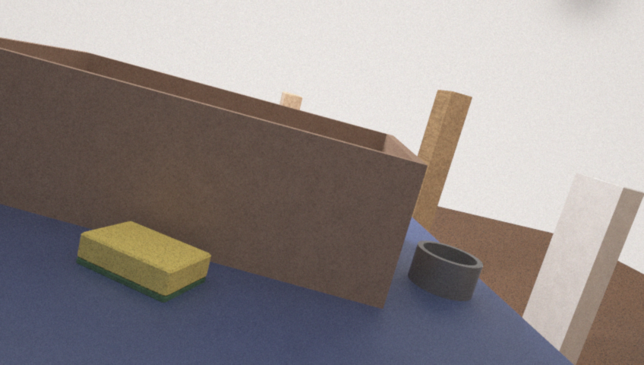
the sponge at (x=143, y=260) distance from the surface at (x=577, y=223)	2.477 m
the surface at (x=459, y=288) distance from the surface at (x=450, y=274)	0.023 m
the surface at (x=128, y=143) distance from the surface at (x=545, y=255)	2.561 m
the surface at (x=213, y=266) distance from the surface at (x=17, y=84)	0.290 m
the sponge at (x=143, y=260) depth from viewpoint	0.435 m
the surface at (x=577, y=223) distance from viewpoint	2.437 m
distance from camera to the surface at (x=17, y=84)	0.524 m
